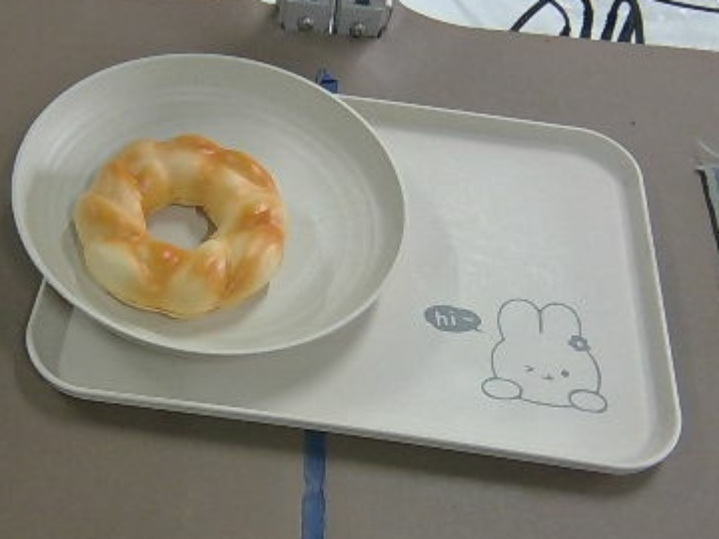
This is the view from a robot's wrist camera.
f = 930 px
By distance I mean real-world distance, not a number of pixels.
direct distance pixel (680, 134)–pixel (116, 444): 391 mm.
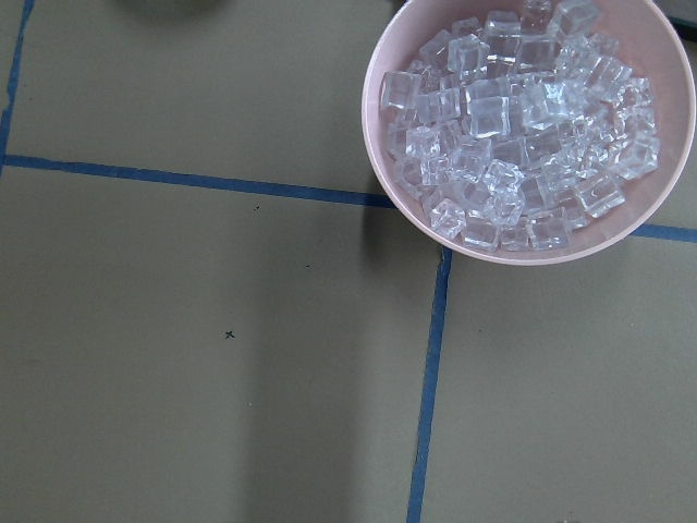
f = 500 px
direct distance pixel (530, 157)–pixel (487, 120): 39 mm.
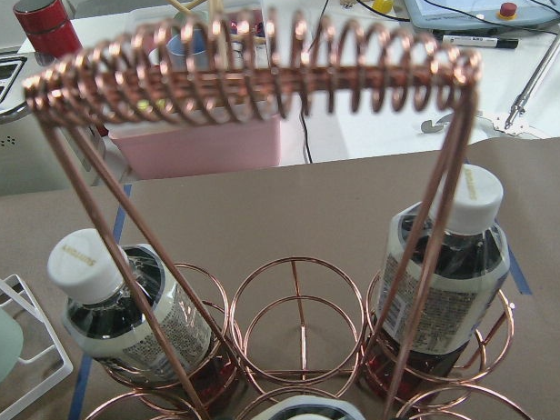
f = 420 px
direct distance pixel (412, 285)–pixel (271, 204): 279 mm.
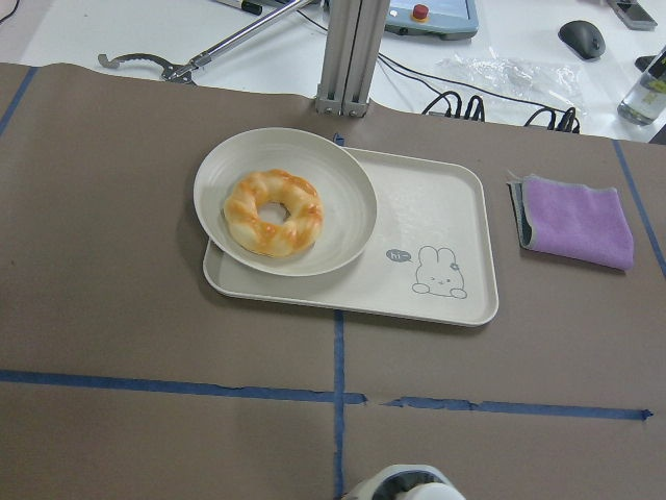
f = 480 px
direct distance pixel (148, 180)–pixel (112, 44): 425 mm.
